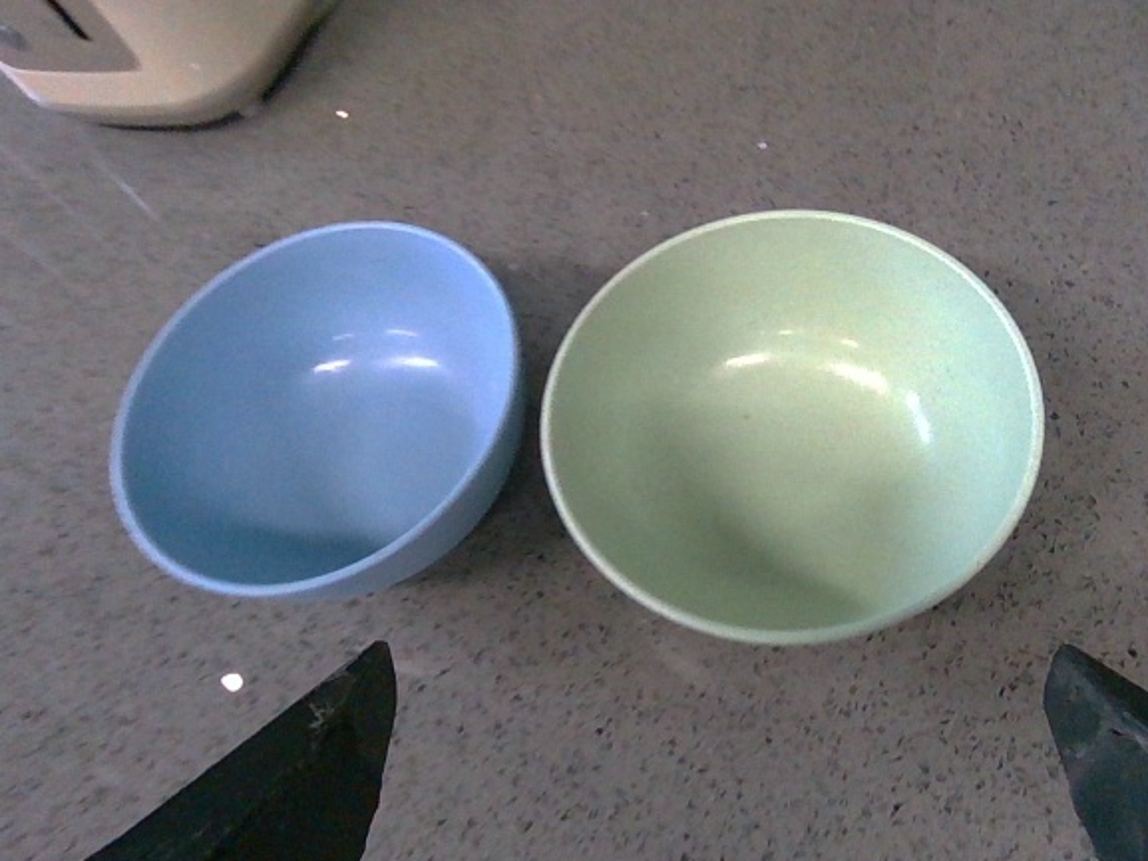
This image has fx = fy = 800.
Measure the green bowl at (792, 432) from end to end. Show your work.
Real span ≈ 13.0 cm
Edge pixels: (544, 427), (1041, 427)
Apparent span = 1041 − 544 = 497 px
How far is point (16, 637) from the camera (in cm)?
29.2
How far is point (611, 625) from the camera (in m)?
0.256
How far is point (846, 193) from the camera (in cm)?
31.2
